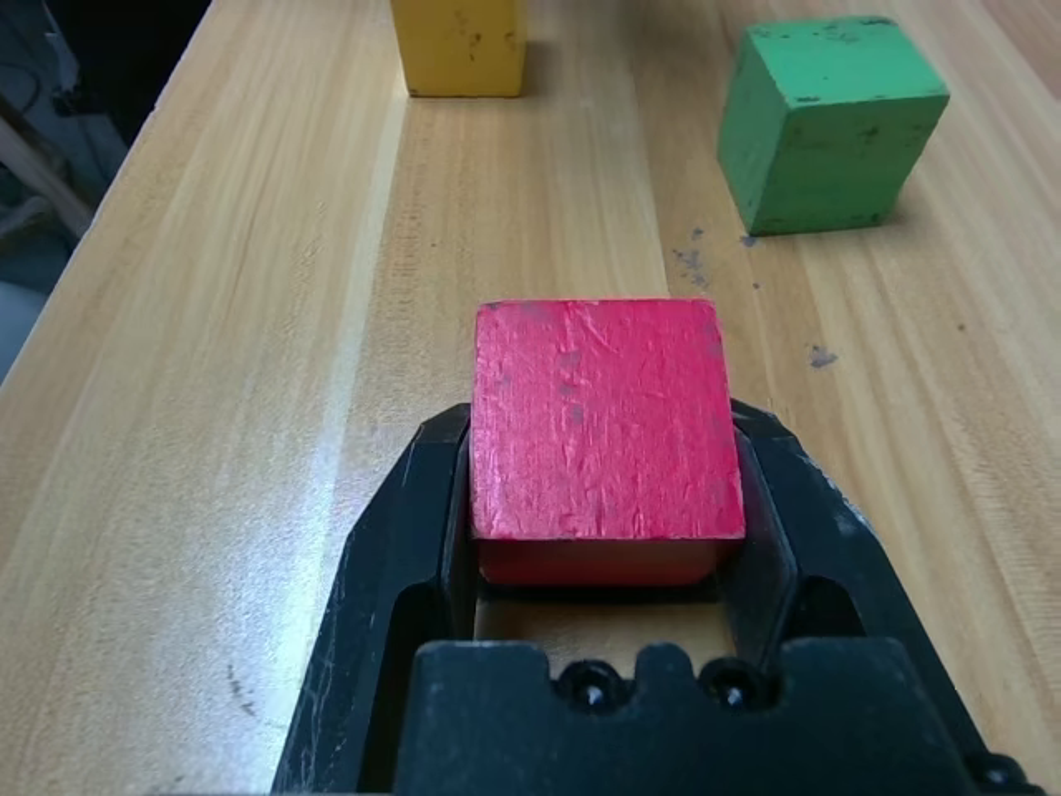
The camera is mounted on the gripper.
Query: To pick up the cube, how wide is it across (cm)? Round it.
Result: 4 cm
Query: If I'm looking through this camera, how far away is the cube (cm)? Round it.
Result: 11 cm
